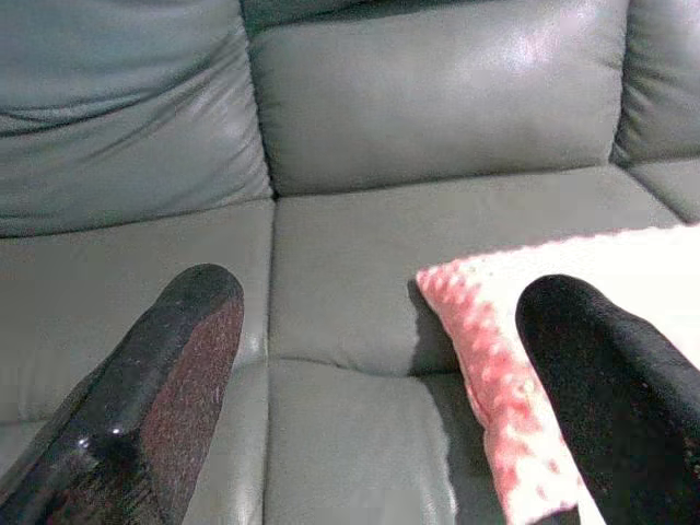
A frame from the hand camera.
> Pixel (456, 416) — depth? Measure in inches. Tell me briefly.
Relative to the camera, pixel (456, 416) sits at a depth of 15in.
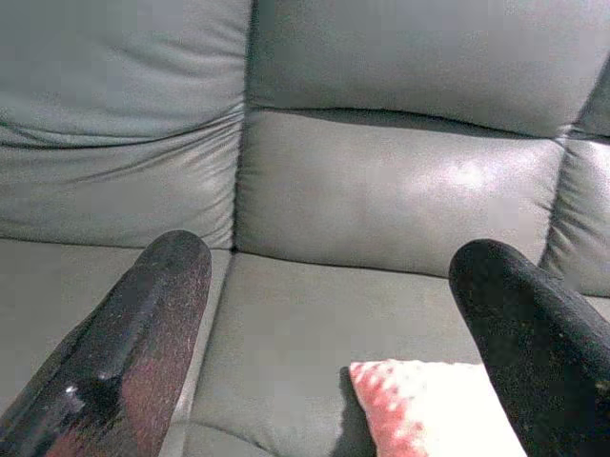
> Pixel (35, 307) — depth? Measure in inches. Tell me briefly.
Relative to the camera, pixel (35, 307) sits at a depth of 18in.
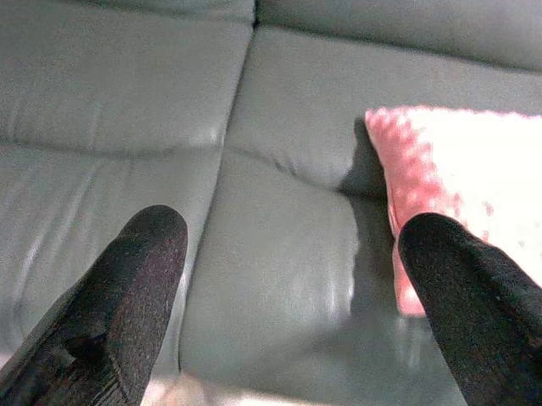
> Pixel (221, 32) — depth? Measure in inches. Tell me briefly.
Relative to the camera, pixel (221, 32) sits at a depth of 21in.
